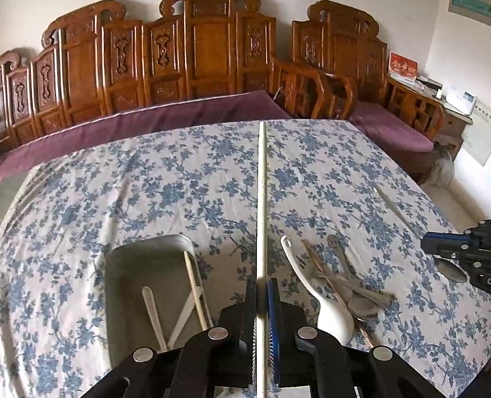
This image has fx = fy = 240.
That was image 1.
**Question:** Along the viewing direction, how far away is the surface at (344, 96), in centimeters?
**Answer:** About 89.0 centimeters

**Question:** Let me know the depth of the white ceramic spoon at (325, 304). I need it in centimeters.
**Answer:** About 26.8 centimeters

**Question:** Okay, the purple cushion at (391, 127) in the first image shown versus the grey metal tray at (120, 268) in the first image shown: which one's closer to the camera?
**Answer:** The grey metal tray

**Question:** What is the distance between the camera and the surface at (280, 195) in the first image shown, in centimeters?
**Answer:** About 45.3 centimeters

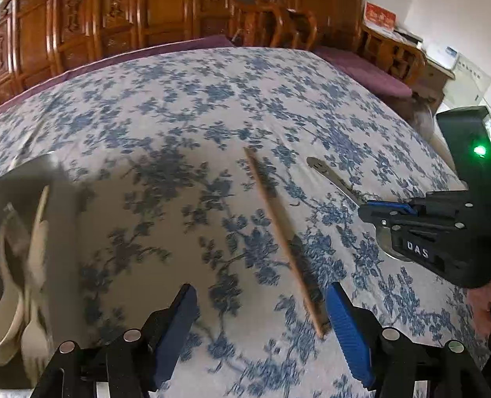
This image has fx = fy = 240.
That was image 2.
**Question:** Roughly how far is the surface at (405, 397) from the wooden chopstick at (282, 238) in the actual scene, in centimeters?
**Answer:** About 16.6 centimeters

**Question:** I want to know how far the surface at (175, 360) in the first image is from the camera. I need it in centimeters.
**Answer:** About 6.7 centimeters

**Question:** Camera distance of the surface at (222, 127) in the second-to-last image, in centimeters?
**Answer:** About 66.2 centimeters

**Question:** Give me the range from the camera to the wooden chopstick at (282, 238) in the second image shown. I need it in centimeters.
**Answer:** About 20.2 centimeters

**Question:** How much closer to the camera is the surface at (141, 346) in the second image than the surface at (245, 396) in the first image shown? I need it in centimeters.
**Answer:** 13.3 centimeters

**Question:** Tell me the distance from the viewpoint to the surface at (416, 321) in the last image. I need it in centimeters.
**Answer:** About 15.6 centimeters

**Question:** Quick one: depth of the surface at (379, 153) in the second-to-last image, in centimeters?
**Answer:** About 61.4 centimeters

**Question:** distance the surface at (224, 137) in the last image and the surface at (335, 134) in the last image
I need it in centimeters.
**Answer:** About 15.8 centimeters

